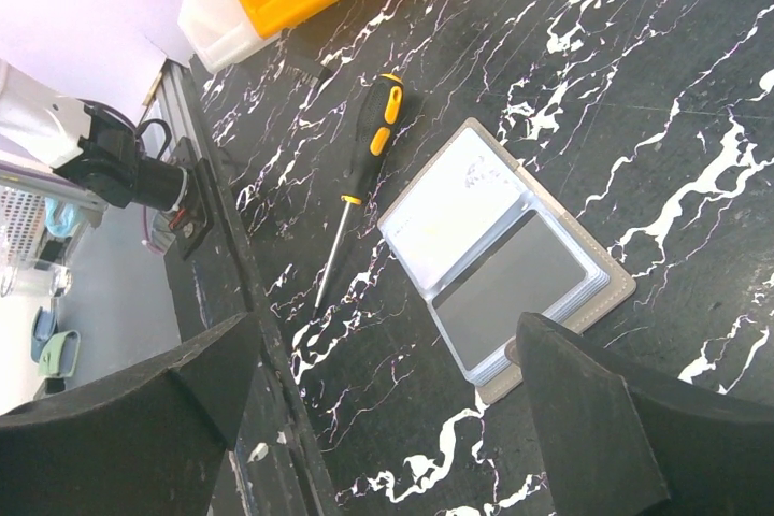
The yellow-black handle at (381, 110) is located 244 mm from the end effector's fingertips.
